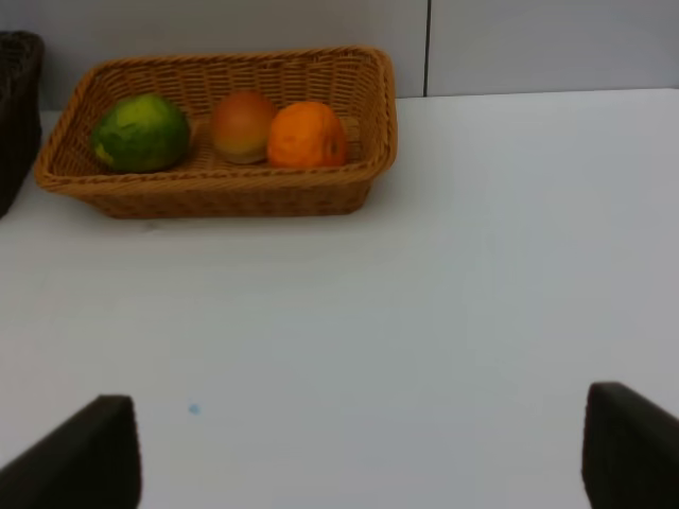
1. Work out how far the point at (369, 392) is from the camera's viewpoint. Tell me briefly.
Roughly 44.3 centimetres from the viewpoint.
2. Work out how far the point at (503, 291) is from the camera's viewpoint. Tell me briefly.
Roughly 50.4 centimetres from the viewpoint.
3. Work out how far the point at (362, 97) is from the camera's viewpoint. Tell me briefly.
Roughly 64.9 centimetres from the viewpoint.
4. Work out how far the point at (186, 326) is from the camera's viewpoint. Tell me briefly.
Roughly 49.3 centimetres from the viewpoint.
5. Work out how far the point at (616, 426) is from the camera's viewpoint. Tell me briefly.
Roughly 10.6 centimetres from the viewpoint.
